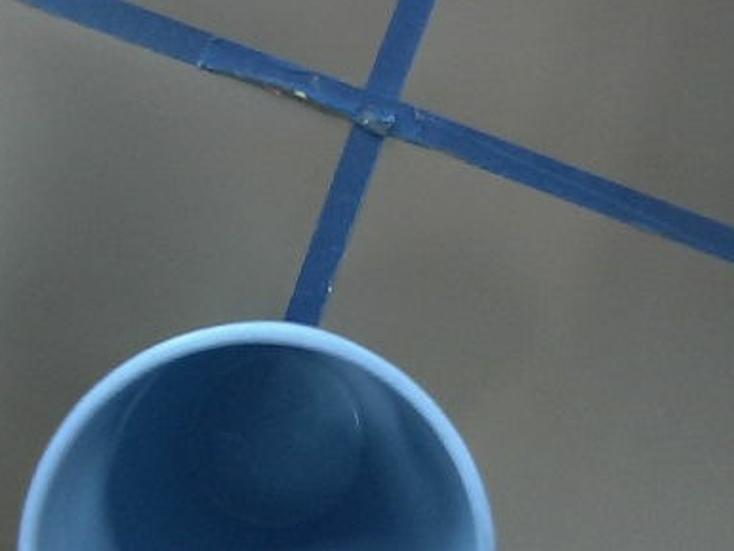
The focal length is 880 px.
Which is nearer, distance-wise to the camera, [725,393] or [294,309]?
[294,309]

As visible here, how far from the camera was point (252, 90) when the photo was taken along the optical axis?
24.5cm

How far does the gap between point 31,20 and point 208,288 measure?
3.38 inches

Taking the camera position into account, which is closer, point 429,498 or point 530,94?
point 429,498

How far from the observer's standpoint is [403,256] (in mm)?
255

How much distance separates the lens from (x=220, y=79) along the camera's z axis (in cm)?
24.3

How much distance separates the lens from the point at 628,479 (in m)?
0.27

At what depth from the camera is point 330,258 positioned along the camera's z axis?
0.25m

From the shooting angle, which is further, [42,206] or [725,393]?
[725,393]

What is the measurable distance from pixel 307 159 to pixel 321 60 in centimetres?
2.8

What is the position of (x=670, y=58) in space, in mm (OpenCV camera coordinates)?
(89, -64, 266)

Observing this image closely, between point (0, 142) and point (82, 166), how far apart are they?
2.2 centimetres

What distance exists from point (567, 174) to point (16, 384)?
16.8 centimetres

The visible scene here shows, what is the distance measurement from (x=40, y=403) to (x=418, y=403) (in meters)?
0.13

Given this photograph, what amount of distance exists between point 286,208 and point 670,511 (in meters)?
0.15

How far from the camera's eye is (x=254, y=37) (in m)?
0.24

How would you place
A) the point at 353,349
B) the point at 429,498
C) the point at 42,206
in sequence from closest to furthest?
1. the point at 353,349
2. the point at 429,498
3. the point at 42,206

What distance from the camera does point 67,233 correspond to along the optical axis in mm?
239

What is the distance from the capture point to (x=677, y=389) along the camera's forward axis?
27.2 centimetres

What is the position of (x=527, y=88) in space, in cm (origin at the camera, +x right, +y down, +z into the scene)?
(4.6, -5.4, 25.9)

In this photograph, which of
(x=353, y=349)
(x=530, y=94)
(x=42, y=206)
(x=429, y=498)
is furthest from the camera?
(x=530, y=94)

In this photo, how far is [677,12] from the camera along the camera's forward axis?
265mm

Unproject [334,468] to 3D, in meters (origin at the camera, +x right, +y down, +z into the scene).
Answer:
(-0.009, 0.055, 0.249)
